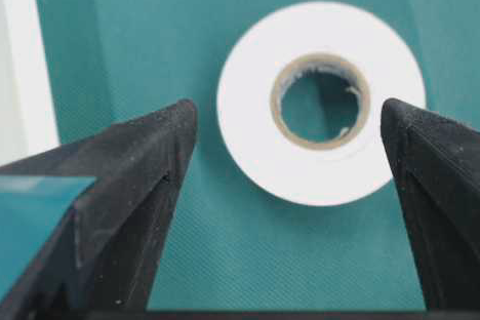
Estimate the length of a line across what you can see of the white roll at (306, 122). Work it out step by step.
Real size ≈ 7.6 cm
Opposite edges: (274, 193), (359, 9)
Size in the image = √((359 - 274)² + (193 - 9)²) = 203 px
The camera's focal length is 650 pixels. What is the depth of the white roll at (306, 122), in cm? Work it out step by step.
Depth = focal length × real size / size in the image = 650 × 7.6 / 203 = 24.3 cm
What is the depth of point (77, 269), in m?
0.093
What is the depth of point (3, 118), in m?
0.264
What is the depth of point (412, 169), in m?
0.136
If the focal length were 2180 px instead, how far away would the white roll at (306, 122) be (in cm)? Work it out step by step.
Depth = focal length × real size / size in the image = 2180 × 7.6 / 203 = 81.6 cm
